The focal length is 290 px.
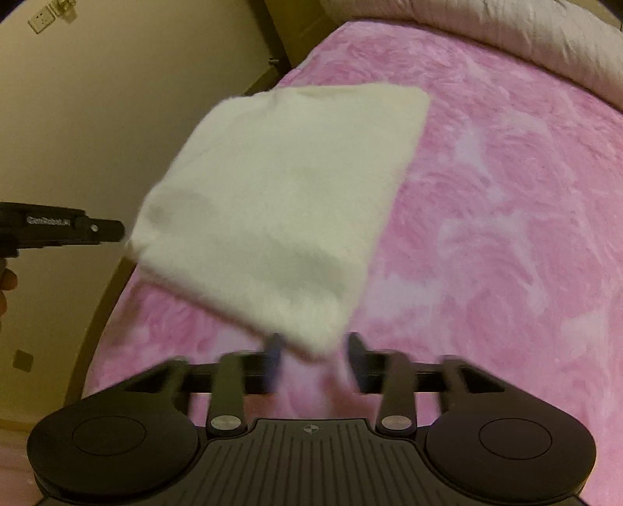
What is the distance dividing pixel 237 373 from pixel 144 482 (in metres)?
0.048

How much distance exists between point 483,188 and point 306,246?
0.181 meters

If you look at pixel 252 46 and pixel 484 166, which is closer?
pixel 484 166

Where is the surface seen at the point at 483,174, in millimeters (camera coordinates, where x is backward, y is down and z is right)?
(-240, -95, 177)

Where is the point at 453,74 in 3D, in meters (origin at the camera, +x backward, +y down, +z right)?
(-0.309, -0.282, 0.211)

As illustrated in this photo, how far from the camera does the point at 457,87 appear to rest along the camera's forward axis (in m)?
0.296

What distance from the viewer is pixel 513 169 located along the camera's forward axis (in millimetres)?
232

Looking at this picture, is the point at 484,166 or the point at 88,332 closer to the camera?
the point at 484,166

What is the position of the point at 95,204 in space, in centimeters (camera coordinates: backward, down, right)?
(-90.2, -25.7, -83.2)

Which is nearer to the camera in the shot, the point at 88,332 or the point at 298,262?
the point at 298,262

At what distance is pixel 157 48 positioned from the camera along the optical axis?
31.48 inches

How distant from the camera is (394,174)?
10.12 inches

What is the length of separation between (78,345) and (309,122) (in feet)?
4.412

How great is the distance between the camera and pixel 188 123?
3.716 feet

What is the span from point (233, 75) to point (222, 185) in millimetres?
1331

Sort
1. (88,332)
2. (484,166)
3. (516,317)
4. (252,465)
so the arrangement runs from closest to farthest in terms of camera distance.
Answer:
1. (252,465)
2. (516,317)
3. (484,166)
4. (88,332)

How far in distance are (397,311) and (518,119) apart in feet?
0.960

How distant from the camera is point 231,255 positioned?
0.245 metres

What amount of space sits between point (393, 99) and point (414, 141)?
0.214 feet

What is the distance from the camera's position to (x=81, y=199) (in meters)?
0.836

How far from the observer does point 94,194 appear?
2.895 ft

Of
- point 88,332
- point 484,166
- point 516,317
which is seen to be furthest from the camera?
point 88,332

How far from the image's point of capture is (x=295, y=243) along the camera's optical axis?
233 millimetres
